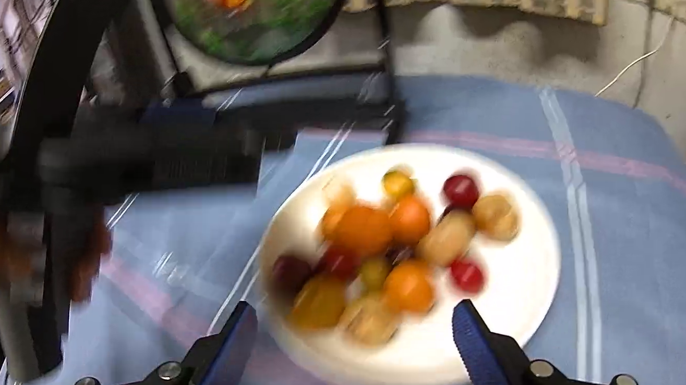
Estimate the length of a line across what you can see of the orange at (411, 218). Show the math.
Real size ≈ 3.9 cm
Edges: (393, 236), (426, 204)
Apparent size = sqrt((426 - 393)^2 + (236 - 204)^2) = 46 px
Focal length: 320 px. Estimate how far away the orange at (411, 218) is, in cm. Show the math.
Depth = focal length * real size / apparent size = 320 * 3.9 / 46 = 27.1 cm
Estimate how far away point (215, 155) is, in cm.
10.8
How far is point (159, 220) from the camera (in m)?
0.393
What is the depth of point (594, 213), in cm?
26.1
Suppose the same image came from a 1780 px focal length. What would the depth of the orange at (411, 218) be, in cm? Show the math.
Depth = focal length * real size / apparent size = 1780 * 3.9 / 46 = 150.9 cm
